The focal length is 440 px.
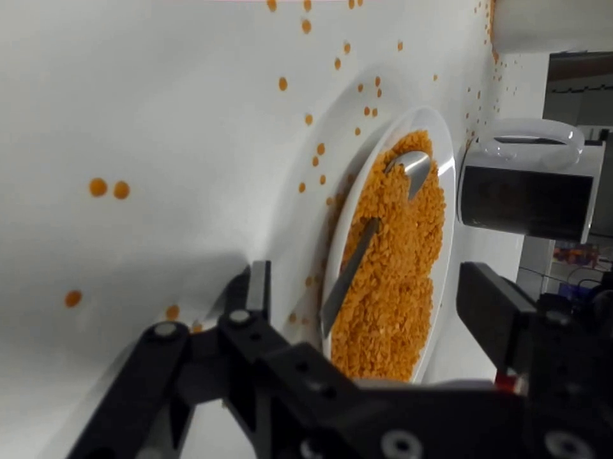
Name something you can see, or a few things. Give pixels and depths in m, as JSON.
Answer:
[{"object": "spoon", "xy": [348, 277], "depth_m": 0.185}, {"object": "white plate", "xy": [446, 167], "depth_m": 0.300}]

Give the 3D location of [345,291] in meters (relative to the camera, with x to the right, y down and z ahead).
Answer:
(0.016, 0.026, 0.183)

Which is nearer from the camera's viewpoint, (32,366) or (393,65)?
(32,366)

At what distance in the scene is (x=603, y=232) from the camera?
2.72 metres

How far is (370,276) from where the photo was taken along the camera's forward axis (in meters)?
0.23

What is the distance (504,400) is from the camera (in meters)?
0.09

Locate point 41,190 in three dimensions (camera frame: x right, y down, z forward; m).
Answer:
(-0.057, -0.008, 0.090)

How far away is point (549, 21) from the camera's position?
0.39 meters

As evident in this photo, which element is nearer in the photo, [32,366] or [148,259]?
[32,366]

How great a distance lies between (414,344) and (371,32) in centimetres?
19.9

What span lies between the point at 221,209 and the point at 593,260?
9.780 feet

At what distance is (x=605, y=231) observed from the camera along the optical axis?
2.71m

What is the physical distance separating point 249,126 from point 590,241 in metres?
3.08

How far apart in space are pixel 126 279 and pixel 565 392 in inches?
4.04

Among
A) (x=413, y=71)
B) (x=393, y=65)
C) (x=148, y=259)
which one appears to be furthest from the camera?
(x=413, y=71)

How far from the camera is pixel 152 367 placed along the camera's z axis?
0.10 metres

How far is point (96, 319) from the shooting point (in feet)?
0.35

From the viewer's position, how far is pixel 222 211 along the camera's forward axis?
0.457 ft
